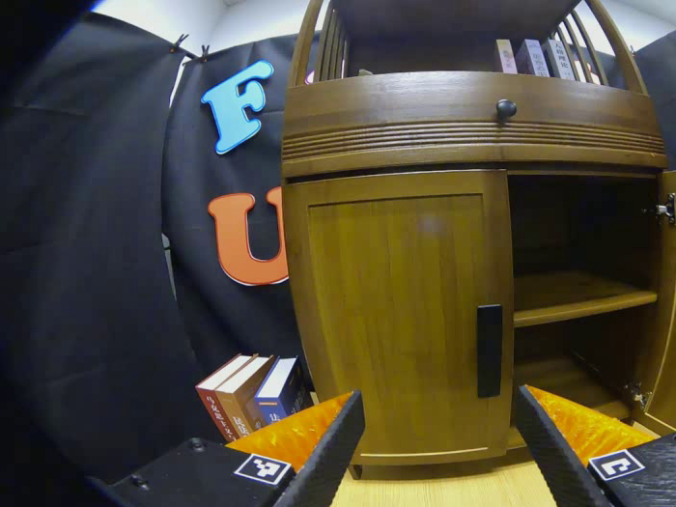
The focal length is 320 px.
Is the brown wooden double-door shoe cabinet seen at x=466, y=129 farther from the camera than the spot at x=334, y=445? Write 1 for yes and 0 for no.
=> 1
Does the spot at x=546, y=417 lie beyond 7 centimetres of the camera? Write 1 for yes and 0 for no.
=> 1
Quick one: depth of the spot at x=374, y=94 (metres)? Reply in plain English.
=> From the lens, the spot at x=374, y=94 is about 0.353 metres away.
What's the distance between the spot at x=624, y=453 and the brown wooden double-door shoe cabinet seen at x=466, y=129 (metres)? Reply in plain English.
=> The spot at x=624, y=453 and the brown wooden double-door shoe cabinet seen at x=466, y=129 are 0.385 metres apart.
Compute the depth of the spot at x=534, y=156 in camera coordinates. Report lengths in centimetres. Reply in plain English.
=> The depth of the spot at x=534, y=156 is 30.9 centimetres.
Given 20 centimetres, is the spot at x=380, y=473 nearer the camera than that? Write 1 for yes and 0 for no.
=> 0
